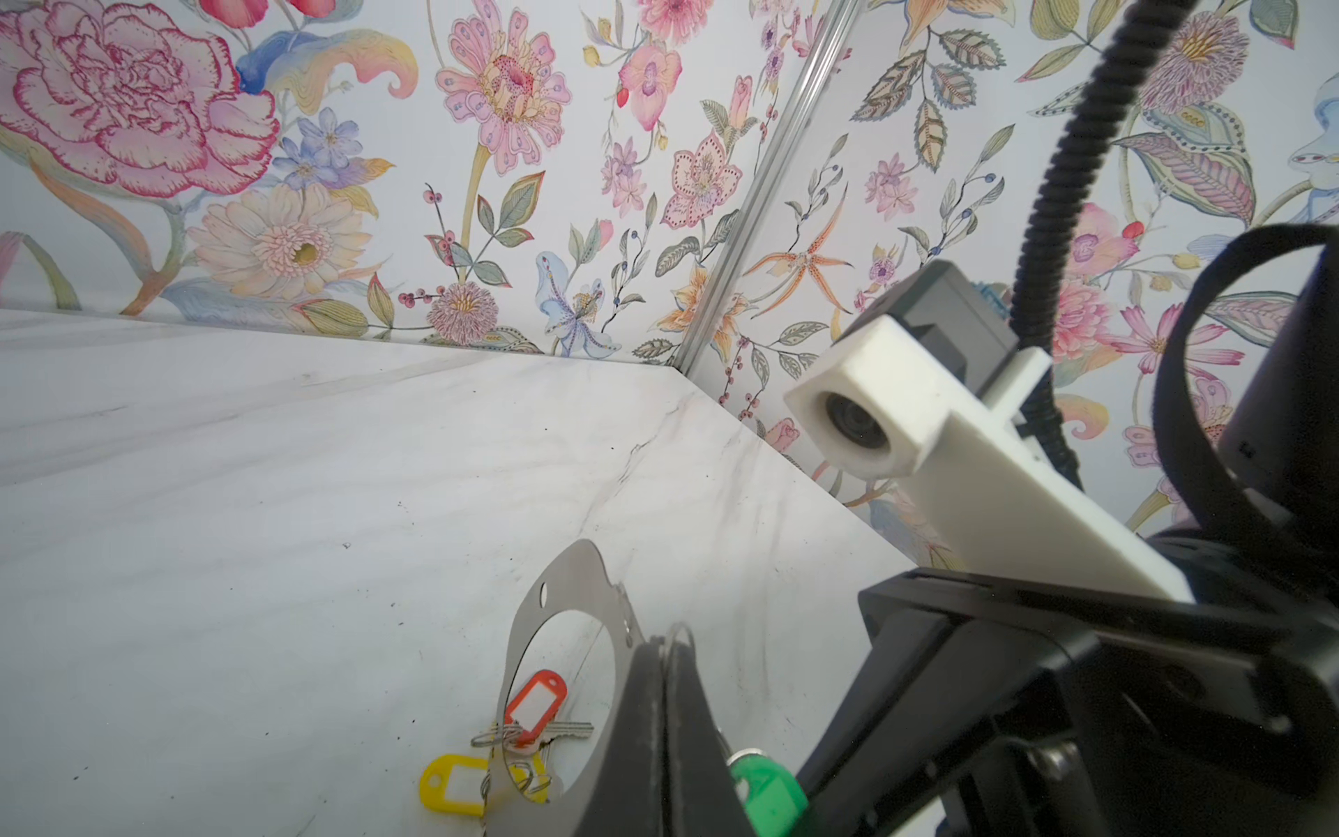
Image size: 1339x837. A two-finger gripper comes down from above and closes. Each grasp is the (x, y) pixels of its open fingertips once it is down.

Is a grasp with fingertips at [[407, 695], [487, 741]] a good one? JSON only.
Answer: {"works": false, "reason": "finger_hits_object"}

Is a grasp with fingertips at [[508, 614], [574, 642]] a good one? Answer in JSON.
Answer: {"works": false, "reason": "misses"}

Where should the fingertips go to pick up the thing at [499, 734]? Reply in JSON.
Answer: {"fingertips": [[485, 791], [513, 653]]}

